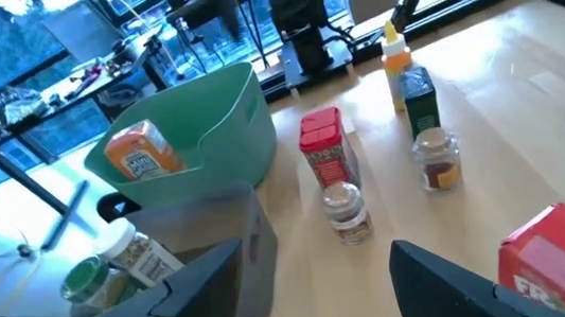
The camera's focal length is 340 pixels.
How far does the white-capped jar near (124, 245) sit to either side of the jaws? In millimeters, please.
left: 172
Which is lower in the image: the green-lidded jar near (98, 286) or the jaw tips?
the green-lidded jar near (98, 286)
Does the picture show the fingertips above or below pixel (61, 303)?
above
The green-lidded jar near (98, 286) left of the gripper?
yes
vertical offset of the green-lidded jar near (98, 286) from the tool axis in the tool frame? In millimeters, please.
down: 136
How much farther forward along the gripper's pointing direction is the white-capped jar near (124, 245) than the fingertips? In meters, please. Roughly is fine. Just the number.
0.21
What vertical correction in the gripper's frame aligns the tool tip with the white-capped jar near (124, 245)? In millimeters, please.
down: 111
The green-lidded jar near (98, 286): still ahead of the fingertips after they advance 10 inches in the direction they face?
no
